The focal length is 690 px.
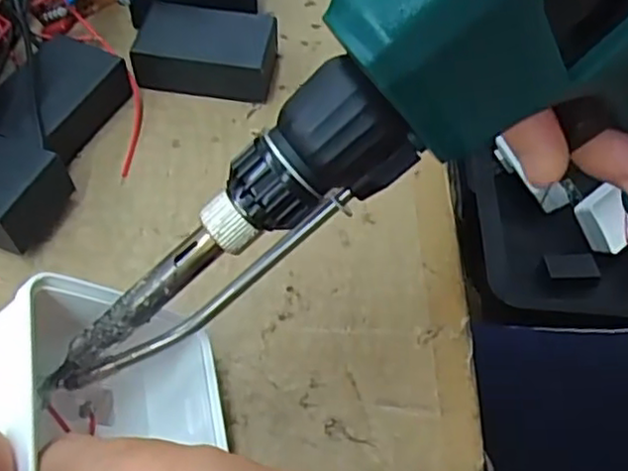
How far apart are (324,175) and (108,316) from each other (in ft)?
0.193

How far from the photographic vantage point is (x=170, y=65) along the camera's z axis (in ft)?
0.807

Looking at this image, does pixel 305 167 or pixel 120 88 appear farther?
pixel 120 88

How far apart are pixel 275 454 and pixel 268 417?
0.010m

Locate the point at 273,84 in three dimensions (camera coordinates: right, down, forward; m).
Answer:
(-0.015, -0.057, 0.262)

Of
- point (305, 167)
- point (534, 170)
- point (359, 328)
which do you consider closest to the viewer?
point (305, 167)

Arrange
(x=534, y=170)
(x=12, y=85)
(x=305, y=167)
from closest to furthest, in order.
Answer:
(x=305, y=167) < (x=534, y=170) < (x=12, y=85)

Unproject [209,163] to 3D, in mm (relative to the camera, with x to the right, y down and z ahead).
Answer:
(-36, -25, 238)

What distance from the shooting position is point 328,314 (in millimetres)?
207

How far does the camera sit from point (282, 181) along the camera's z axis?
0.457 feet

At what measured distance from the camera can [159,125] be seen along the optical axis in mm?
248

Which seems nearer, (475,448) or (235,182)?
(235,182)

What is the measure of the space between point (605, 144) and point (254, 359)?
4.46 inches

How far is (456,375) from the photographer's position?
0.197m

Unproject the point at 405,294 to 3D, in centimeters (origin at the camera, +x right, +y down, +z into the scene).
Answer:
(2.8, 1.8, 21.1)

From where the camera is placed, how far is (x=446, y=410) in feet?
0.628

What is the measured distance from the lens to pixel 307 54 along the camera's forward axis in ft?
0.889

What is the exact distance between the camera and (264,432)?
0.186 metres

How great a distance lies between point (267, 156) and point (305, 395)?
81 millimetres

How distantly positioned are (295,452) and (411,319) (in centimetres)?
5.3

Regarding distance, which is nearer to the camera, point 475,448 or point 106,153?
point 475,448

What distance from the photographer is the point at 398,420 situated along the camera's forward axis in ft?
0.620

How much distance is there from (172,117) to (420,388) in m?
0.130
